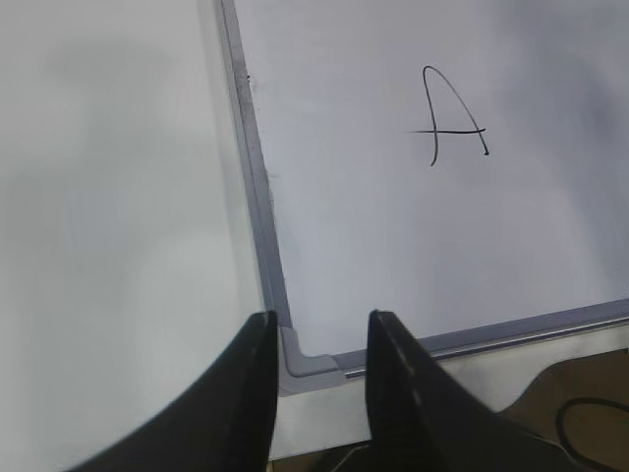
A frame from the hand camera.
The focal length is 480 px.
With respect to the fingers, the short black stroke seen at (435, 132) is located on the right.
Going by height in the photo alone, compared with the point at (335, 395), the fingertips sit higher.
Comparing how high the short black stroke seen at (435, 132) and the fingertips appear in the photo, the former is higher.
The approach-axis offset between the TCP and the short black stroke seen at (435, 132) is 11.8 inches.
